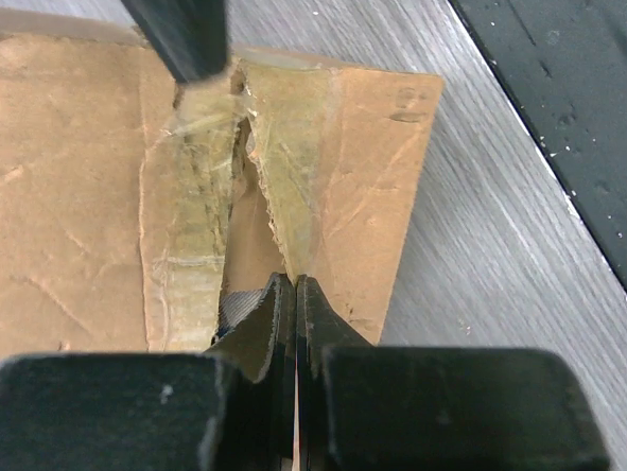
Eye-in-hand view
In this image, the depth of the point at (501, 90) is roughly 21.1 cm.
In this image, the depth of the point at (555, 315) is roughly 23.6 cm.
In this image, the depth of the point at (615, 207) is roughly 20.8 cm.
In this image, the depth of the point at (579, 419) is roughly 3.2 cm.
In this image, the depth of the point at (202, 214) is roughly 12.8 cm.
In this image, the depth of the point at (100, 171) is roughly 11.1 cm.
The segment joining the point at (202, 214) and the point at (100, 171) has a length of 3.1 cm.
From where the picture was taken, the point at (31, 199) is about 10.8 cm away.
